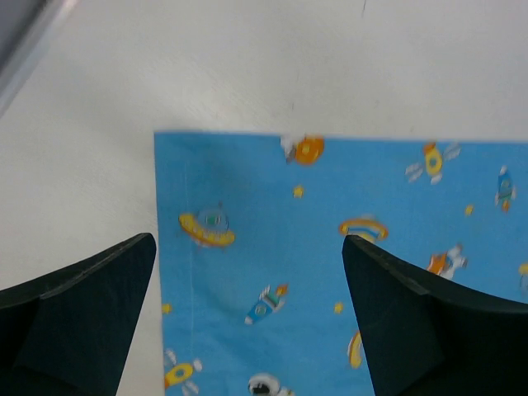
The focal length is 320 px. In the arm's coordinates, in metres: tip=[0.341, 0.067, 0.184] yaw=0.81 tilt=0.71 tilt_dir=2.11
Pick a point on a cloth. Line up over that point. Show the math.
Cloth: at (257, 210)
Going straight down, the gripper lands at: (215, 185)
Gap right in the picture ≈ 0.041 m
Gap up in the picture ≈ -0.026 m
Picture right, in the arm's axes = (cos(yaw), sin(yaw)) = (cos(0.81), sin(0.81)) = (0.689, 0.724)
Picture up, in the arm's axes = (-sin(yaw), cos(yaw)) = (-0.724, 0.689)
Move = gap right × picture right + gap up × picture up = 0.041 × (0.689, 0.724) + (-0.026) × (-0.724, 0.689) = (0.047, 0.012) m
Goal = tip + move = (0.341, 0.067) + (0.047, 0.012) = (0.388, 0.079) m
Distance to move = √(0.047² + 0.012²) = 0.049 m
Lined up to begin with (within 0.02 m)? 0.049 ≥ 0.02, so no
